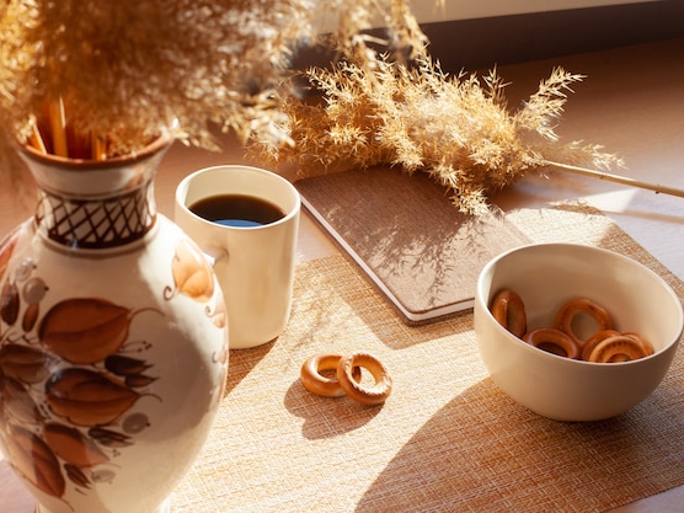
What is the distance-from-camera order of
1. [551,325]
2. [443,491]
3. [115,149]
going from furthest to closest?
[551,325] > [443,491] > [115,149]

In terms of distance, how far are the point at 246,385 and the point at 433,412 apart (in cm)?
15

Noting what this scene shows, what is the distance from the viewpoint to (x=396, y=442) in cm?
78

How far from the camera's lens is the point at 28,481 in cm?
61

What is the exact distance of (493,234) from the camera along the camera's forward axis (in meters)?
1.03

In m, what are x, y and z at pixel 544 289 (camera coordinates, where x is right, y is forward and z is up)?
(0.17, 0.86, -0.03)

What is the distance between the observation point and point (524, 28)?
1.48 meters

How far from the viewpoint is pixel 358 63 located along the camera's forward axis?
1163 mm

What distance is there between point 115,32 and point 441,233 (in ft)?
2.08

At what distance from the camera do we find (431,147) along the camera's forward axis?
3.58 ft

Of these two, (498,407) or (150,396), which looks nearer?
(150,396)

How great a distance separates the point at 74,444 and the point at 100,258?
0.35 ft

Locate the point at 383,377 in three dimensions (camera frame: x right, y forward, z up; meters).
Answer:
(0.03, 0.81, -0.10)

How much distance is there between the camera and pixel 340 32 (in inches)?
19.4

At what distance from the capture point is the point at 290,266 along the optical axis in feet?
2.74

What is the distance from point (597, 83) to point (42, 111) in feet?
3.37

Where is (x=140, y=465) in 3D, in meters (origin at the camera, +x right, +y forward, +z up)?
(-0.12, 0.59, -0.12)

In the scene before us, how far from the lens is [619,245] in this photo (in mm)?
1038

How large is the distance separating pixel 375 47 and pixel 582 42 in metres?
0.36

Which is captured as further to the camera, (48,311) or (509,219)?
(509,219)

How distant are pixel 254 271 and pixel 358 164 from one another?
0.36m

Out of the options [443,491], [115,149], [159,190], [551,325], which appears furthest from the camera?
[159,190]
